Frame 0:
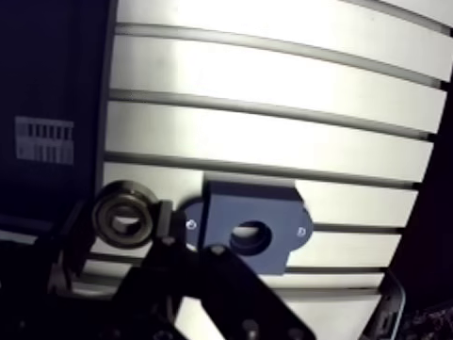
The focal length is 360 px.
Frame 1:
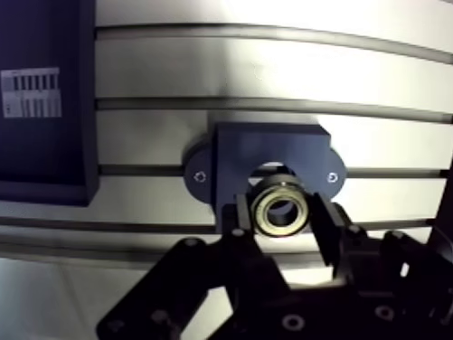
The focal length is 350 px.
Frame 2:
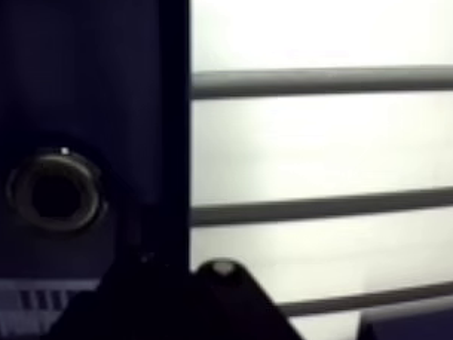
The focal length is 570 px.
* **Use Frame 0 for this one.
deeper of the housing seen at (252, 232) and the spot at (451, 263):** The spot at (451, 263).
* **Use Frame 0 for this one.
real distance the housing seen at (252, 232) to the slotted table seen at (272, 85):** 0.126 m.
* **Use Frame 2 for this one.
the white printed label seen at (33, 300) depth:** 0.207 m.
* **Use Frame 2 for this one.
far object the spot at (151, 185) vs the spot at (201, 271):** The spot at (151, 185).
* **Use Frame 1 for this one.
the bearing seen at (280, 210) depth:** 0.182 m.
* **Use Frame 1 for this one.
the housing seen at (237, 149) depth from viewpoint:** 0.220 m.
